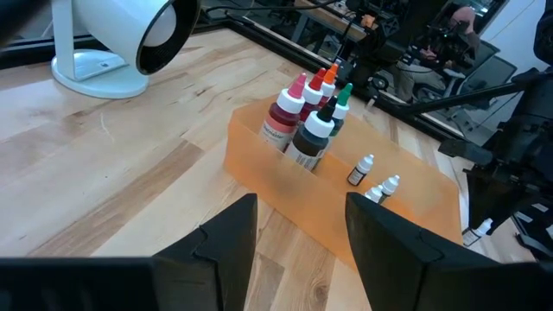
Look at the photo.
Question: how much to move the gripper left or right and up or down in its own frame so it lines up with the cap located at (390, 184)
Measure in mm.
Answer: right by 133 mm, then down by 98 mm

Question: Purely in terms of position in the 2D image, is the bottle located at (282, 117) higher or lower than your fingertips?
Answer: higher

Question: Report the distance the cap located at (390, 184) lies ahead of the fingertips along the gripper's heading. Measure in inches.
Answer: 9.0 in

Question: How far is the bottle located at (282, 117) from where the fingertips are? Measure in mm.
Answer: 209 mm

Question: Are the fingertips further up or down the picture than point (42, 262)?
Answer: up

